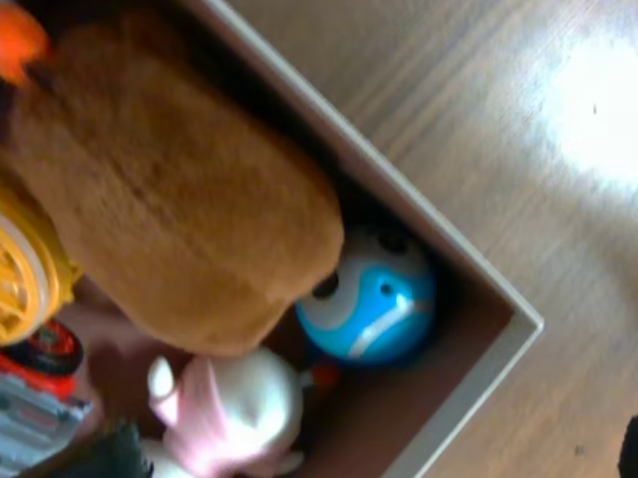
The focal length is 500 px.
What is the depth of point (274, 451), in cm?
19.8
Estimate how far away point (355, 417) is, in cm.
21.4
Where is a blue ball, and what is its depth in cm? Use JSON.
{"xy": [365, 312], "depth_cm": 18.7}
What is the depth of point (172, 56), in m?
0.147
